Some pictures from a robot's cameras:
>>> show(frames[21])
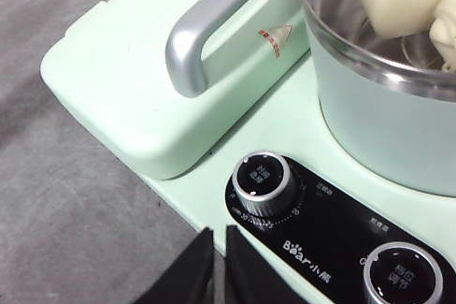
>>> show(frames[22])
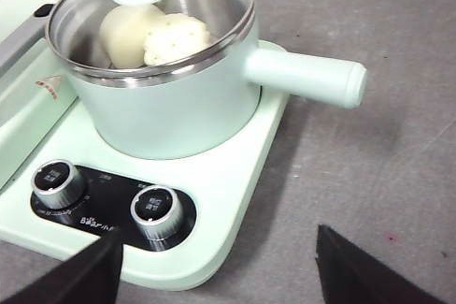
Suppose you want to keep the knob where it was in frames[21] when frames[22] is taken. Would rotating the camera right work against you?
yes
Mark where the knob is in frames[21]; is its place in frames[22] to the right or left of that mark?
left
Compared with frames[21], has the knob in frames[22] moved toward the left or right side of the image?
left
